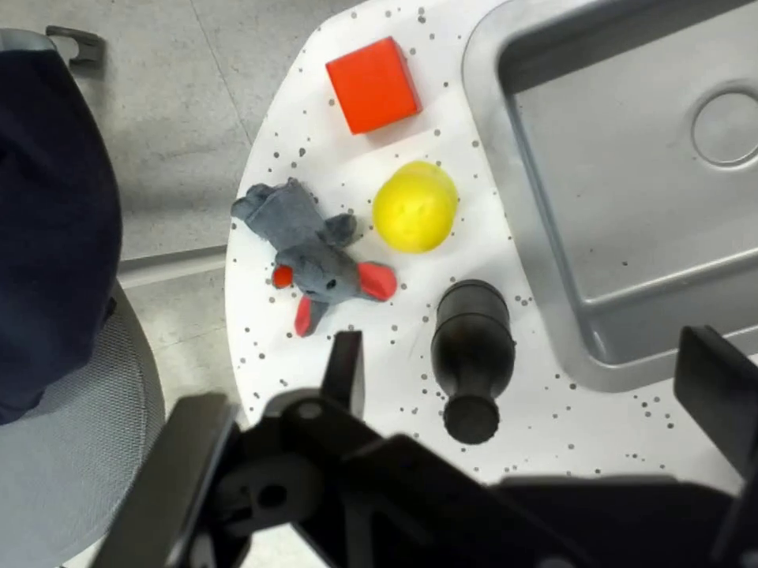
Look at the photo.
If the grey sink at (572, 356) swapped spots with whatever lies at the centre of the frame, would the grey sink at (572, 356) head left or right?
left

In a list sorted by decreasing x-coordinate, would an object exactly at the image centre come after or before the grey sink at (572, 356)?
after

